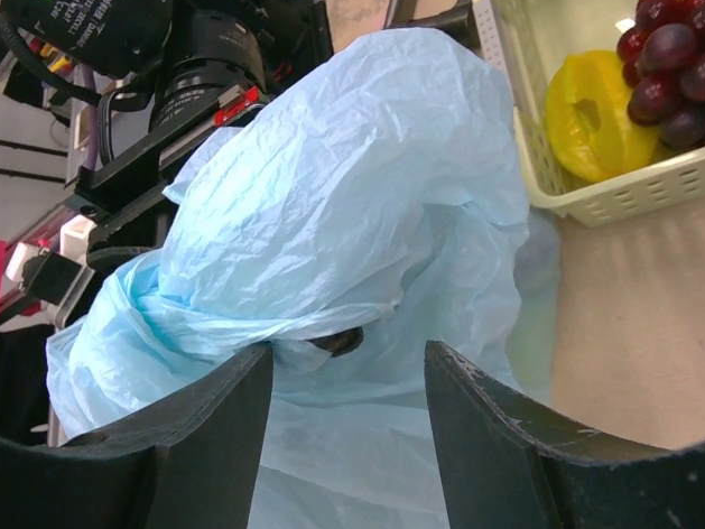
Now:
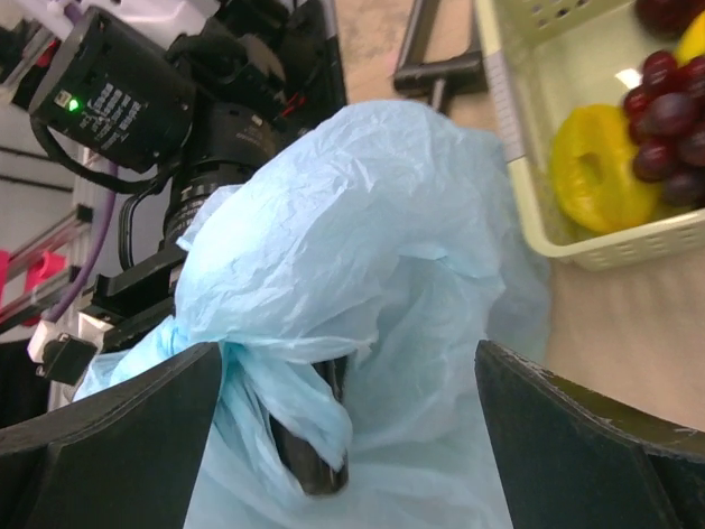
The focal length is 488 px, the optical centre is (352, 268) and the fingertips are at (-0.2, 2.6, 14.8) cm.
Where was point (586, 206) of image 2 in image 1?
[582, 156]
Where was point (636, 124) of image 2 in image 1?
[633, 65]
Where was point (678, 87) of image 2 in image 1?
[678, 19]
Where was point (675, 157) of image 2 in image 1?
[675, 93]
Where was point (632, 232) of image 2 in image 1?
[631, 176]
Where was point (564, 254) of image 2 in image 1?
[560, 205]
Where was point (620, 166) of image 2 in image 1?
[617, 111]
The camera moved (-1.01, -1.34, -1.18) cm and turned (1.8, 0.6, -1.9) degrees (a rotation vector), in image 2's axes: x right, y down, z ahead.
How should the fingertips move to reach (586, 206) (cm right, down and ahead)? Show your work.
Same point in image 1: (582, 156)
Lens distortion: small
Without the rotation = (582, 156) rotated by (-1.8, -0.6, 1.9) degrees = (578, 180)
Shift in y = 180 − 206 = -26 px
Pixels from centre = 180 − 268 = -88 px
Depth = (focal length × move down − pixels from centre × move ahead) / shift = (488 × (-1.34) − (-88) × (-1.18)) / (-26) = (-653.92 − 103.84) / (-26) = -757.76 / (-26) = 29.1 cm
Right of the camera ≈ 14.2 cm
Down from the camera ≈ -3.7 cm
From the fingertips = (right, down, depth) − fingertips = (14.2, -3.7, 29.1) − (-0.2, 2.6, 14.8) = (14.4, -6.3, 14.3) cm
Is that point where the fingertips would close? no
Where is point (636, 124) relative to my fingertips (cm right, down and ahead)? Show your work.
Same point in image 1: (633, 65)
Lens distortion: small
Without the rotation = (633, 65) rotated by (-1.8, -0.6, 1.9) degrees = (629, 93)
Shift in y = 93 − 124 = -31 px
Pixels from centre = 93 − 268 = -175 px
Depth = (focal length × move down − pixels from centre × move ahead) / shift = (488 × (-1.34) − (-175) × (-1.18)) / (-31) = (-653.92 − 206.5) / (-31) = -860.42 / (-31) = 27.8 cm
Right of the camera ≈ 16.4 cm
Down from the camera ≈ -8.3 cm
From the fingertips = (right, down, depth) − fingertips = (16.4, -8.3, 27.8) − (-0.2, 2.6, 14.8) = (16.6, -10.9, 13.0) cm
Is that point where the fingertips would close? no
